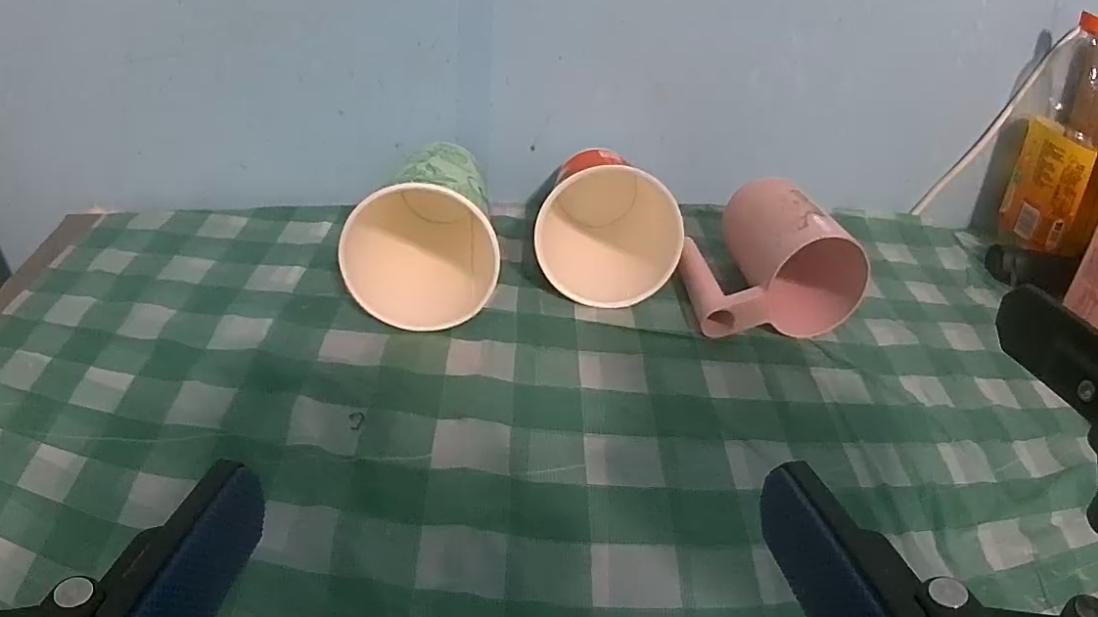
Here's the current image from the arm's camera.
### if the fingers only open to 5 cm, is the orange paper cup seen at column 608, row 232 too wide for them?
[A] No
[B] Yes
B

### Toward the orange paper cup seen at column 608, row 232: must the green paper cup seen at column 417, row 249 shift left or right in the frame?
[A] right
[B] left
A

